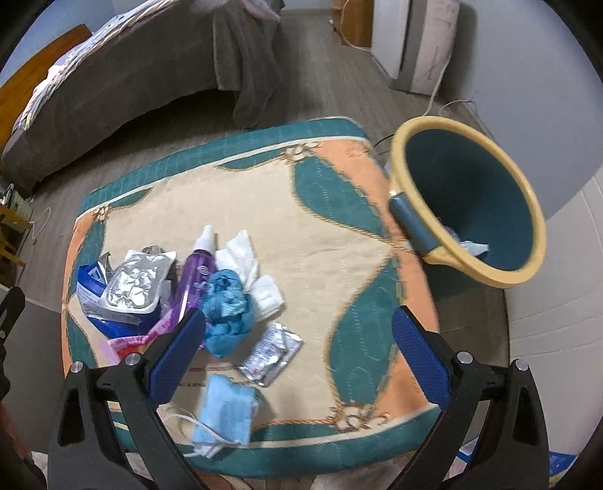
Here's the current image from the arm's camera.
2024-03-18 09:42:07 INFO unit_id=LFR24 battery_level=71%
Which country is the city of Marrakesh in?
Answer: Morocco
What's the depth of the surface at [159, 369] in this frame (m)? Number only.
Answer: 0.060
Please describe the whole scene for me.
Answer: A robot's dark gripper with blue pads is open above a cushioned surface covered in cream, teal and orange fabric. On the left of it is a pile of loose items, including crumpled wrappers, a purple bottle, white tissue and a light blue face mask. A bin stands on the right, and a bed with a dark grey cover is in the background.
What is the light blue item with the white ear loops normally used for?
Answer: It is a face mask, worn over the nose and mouth to help block germs and dust.
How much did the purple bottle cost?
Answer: I can't tell its price from the photo.
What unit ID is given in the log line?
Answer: The unit ID is LFR24.
